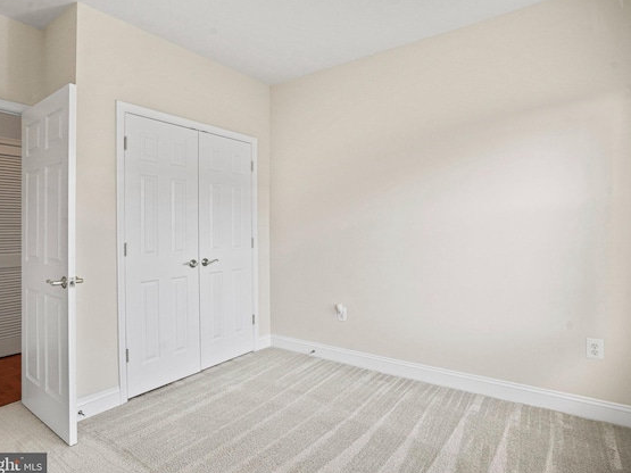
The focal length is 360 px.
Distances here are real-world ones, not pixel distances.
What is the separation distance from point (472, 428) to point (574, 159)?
1791 mm

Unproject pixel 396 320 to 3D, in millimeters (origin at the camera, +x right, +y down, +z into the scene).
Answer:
(678, 698, 2984)

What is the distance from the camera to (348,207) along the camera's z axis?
128 inches

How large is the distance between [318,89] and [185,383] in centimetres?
283

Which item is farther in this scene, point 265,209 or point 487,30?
point 265,209

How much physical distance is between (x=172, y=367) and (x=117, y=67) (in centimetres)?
228

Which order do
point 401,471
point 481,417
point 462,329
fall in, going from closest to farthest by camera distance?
point 401,471 < point 481,417 < point 462,329

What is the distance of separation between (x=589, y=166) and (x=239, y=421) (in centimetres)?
272

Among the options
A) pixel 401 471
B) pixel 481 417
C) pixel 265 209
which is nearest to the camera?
pixel 401 471

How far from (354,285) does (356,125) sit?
56.3 inches

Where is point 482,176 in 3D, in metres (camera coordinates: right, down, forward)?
(1.21, -0.43, 2.56)

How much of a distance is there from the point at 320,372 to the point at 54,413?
1.81 metres

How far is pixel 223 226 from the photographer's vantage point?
336cm

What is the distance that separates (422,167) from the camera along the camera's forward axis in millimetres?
2831

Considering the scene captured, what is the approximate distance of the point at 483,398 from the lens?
2.51 meters

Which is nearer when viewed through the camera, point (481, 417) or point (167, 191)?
point (481, 417)

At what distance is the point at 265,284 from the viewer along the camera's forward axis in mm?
3791

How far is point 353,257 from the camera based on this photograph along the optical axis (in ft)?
10.6

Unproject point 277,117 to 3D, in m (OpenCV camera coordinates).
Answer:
(-0.39, -1.24, 3.78)

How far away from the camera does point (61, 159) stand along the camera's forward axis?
2.17 meters

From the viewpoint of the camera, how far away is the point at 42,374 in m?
2.35

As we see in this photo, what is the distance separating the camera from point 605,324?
2136 millimetres

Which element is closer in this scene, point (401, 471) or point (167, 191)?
point (401, 471)
